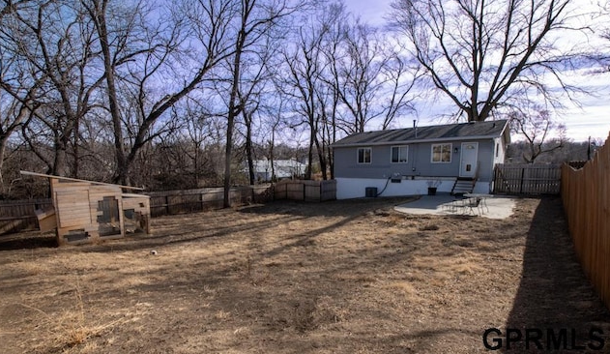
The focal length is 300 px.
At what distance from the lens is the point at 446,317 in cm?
343

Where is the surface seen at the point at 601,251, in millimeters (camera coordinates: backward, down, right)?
(-3399, 851, 3369)

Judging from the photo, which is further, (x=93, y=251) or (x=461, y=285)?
(x=93, y=251)

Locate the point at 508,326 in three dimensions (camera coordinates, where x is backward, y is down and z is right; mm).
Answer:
(-3134, 1565, 2127)

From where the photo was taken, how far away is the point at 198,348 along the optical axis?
2.89 meters

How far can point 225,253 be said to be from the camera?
273 inches

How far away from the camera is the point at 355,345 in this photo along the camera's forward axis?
9.47 feet

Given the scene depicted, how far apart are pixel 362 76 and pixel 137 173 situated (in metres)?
20.3

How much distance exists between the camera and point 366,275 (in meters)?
5.13

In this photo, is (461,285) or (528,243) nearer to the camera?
(461,285)

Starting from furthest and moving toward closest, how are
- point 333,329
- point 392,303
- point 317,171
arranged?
point 317,171 → point 392,303 → point 333,329

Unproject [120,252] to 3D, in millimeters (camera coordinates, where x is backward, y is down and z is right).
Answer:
(-7206, 1831, -4448)

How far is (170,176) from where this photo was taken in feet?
51.0

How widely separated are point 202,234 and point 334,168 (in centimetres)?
1186

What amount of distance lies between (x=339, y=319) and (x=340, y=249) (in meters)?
3.62

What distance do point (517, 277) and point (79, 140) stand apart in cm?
1329

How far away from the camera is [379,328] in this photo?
3.23 m

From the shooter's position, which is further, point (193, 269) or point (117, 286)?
point (193, 269)

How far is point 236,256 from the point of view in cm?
664

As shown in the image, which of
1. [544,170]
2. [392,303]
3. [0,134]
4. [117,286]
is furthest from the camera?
[544,170]

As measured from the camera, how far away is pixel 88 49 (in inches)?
340

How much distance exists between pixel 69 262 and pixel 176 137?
1052 cm

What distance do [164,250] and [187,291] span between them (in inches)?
129
